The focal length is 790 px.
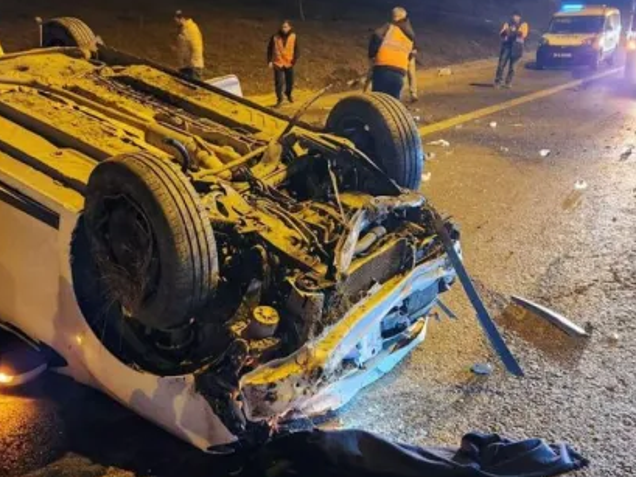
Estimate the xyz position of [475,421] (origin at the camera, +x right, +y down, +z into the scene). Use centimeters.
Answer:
(73, 86, 378)

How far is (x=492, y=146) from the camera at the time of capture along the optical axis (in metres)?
9.74

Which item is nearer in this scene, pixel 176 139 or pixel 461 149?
pixel 176 139

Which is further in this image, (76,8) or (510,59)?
(76,8)

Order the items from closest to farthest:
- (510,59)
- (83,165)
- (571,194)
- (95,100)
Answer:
(83,165), (95,100), (571,194), (510,59)

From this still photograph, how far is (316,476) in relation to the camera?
10.8 feet

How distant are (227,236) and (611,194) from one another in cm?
532

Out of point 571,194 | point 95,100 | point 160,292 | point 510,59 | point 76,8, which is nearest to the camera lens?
point 160,292

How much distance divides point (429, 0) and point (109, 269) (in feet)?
110

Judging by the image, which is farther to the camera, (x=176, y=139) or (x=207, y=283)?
(x=176, y=139)

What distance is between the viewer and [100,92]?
4.78m

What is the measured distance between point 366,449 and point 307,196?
4.46 feet

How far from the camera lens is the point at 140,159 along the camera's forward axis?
3092 mm

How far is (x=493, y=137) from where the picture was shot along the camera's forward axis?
10406 millimetres

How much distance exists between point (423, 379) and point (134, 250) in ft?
5.84

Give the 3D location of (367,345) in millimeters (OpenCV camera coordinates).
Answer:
(211, 463, 3436)

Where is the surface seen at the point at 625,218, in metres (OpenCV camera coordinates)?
(2.57, -0.17, 6.92)

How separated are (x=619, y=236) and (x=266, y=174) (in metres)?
3.59

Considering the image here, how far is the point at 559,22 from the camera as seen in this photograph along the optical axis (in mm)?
19675

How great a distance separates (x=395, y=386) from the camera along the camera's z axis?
4078 mm

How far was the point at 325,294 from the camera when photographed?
315cm

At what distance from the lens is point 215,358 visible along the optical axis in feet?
10.3

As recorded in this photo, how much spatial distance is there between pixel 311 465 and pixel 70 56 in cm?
358
